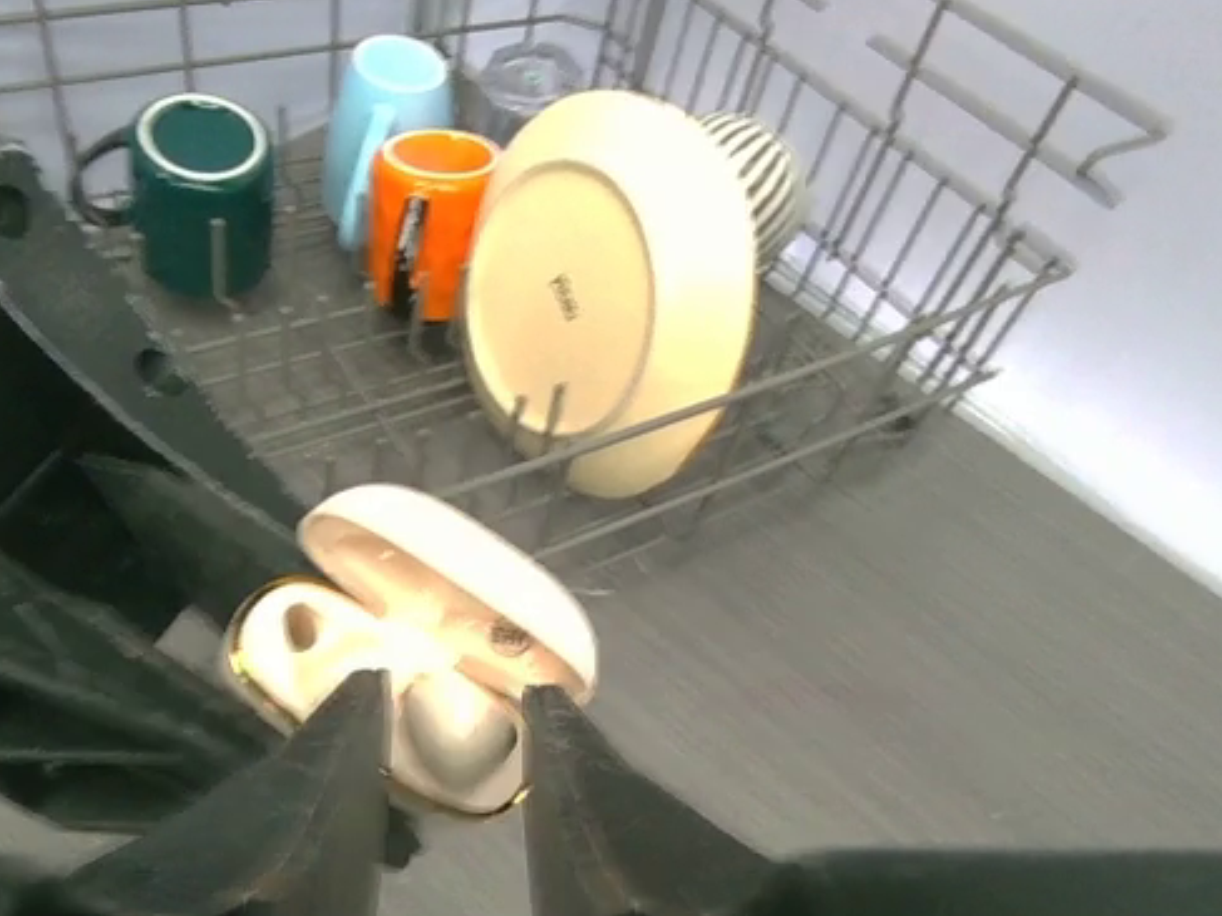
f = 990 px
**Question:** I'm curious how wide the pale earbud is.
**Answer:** roughly 1.9 centimeters

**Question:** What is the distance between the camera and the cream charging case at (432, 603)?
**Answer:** roughly 15.8 centimeters

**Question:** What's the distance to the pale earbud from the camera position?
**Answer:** roughly 15.2 centimeters

